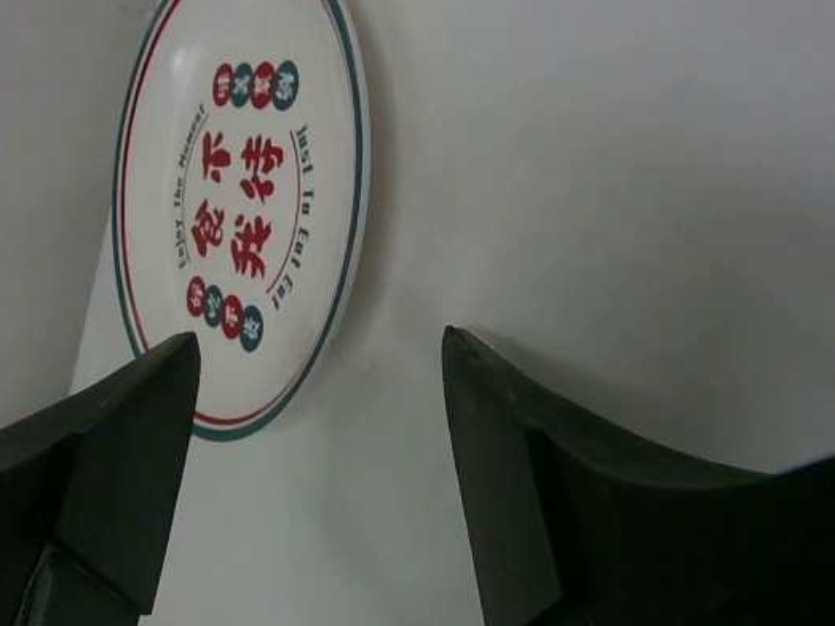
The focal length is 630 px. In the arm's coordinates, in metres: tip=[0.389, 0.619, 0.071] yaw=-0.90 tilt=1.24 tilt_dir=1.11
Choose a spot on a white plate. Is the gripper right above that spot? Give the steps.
White plate: at (245, 178)
Spot straight below the gripper: (422, 343)
Error right in the image ≈ -0.071 m
Error up in the image ≈ 0.060 m
Image right, in the arm's axes = (cos(yaw), sin(yaw)) = (cos(-0.90), sin(-0.90)) = (0.622, -0.783)
Image up, in the arm's axes = (-sin(yaw), cos(yaw)) = (0.783, 0.622)
Move = error right · image right + error up · image up = -0.071 · (0.622, -0.783) + 0.060 · (0.783, 0.622) = (0.003, 0.093) m
Goal = tip + move = (0.389, 0.619) + (0.003, 0.093) = (0.392, 0.712) m
Length of the move = √(0.003² + 0.093²) = 0.093 m
Lined up (within 0.02 m)? 0.093 ≥ 0.02, so no
